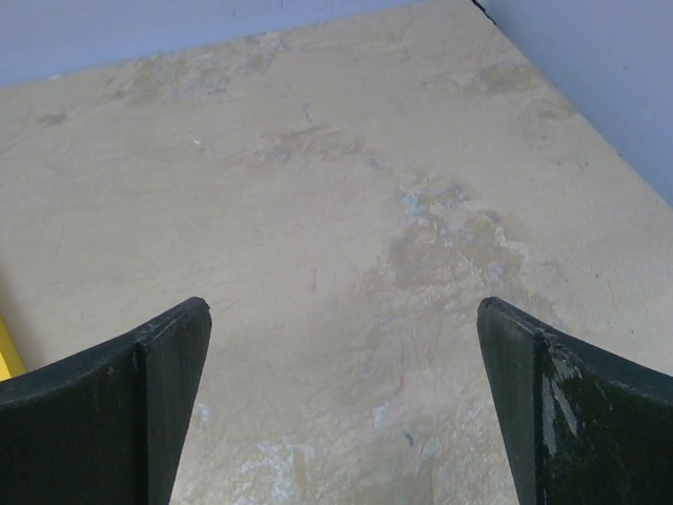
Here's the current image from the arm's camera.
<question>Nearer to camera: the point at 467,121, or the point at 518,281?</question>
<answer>The point at 518,281.</answer>
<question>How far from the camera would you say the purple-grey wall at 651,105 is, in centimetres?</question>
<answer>30.7 centimeters.</answer>
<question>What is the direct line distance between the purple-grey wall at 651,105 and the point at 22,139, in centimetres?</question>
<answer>47.3 centimeters.</answer>
